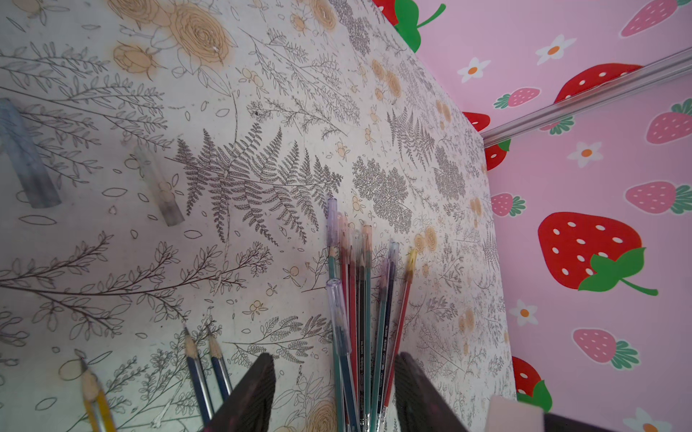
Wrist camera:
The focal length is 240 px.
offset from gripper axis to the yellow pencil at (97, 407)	Left 11.9 cm; down 4.2 cm.
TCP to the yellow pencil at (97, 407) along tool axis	0.6 cm.
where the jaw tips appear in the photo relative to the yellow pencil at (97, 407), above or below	Above.
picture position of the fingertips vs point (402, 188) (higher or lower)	Lower.
